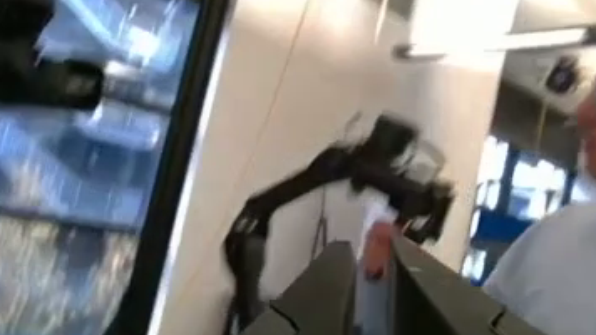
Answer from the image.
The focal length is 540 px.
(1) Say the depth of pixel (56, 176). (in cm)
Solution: 304.5
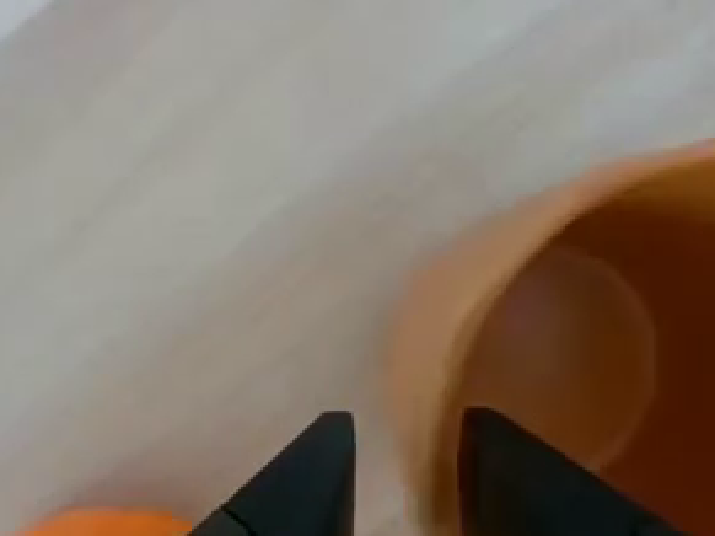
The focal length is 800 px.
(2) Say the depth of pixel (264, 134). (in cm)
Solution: 20.0
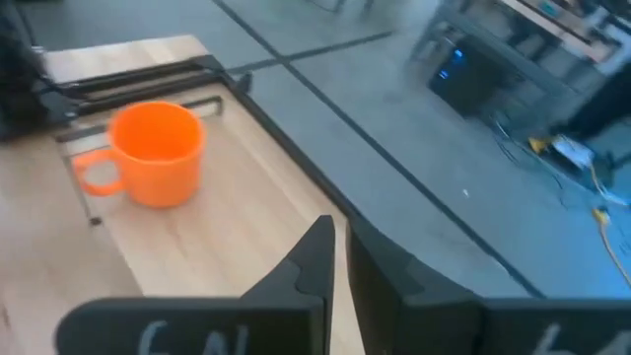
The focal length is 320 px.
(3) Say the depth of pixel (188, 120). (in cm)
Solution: 35.5
